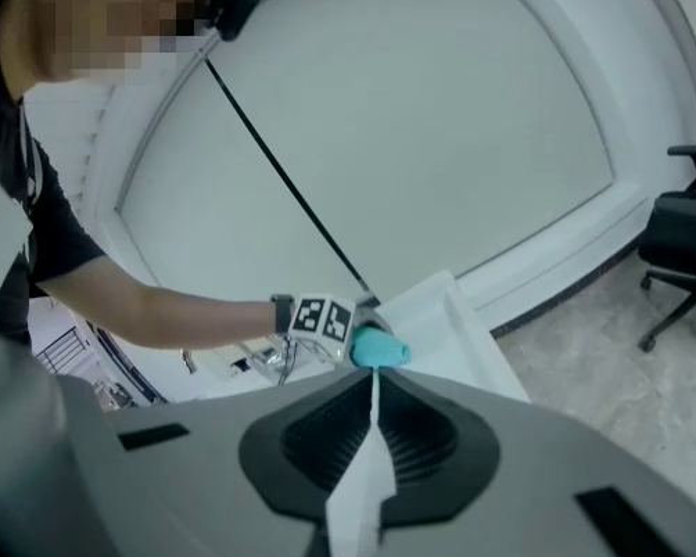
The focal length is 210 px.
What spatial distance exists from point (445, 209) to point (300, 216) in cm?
81.5

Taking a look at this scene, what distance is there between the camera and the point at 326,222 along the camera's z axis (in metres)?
1.157

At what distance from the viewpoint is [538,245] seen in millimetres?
866

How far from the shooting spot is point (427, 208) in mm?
1002

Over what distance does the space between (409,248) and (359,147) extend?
0.605m

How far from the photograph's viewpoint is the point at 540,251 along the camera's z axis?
0.849m

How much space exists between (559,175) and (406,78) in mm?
984

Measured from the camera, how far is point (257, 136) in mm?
1028

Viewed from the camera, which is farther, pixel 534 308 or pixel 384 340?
pixel 534 308

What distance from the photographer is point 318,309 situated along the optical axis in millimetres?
307

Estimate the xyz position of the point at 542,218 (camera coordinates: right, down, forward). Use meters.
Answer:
(1.090, -0.330, 0.856)

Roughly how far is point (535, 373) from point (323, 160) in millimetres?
1614

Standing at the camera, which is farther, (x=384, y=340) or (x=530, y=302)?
(x=530, y=302)

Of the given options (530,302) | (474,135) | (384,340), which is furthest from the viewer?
(530,302)

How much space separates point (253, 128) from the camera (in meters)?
1.010

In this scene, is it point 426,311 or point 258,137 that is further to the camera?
point 258,137

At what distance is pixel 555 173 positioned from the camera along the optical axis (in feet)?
2.414

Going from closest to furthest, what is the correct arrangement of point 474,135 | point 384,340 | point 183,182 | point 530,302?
point 384,340
point 474,135
point 530,302
point 183,182

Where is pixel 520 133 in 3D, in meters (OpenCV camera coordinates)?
(0.870, -0.741, 0.713)

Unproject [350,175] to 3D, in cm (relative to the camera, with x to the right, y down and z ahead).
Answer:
(0.3, -54.0, 101.9)

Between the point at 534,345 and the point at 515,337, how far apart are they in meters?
0.126

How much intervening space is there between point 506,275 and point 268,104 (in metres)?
1.641

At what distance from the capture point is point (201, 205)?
129.1 centimetres
